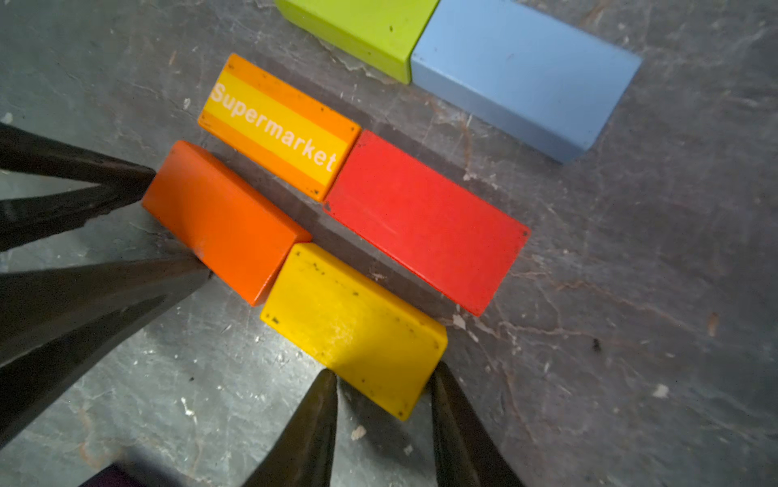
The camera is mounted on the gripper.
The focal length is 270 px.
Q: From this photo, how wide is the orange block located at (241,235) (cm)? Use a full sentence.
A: The physical width of the orange block located at (241,235) comes out to 3.2cm.
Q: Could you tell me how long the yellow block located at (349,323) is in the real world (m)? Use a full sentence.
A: Taking its longest dimension, the yellow block located at (349,323) measures about 0.059m.
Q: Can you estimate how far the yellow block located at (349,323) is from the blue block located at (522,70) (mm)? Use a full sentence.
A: Going straight from the blue block located at (522,70) to the yellow block located at (349,323) covers 91mm.
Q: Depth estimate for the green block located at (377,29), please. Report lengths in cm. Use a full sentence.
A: Measured from the camera, the green block located at (377,29) is 9.0cm away.
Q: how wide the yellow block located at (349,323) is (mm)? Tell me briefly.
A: For the yellow block located at (349,323), the width is 31mm.
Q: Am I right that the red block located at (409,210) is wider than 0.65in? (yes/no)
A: Yes.
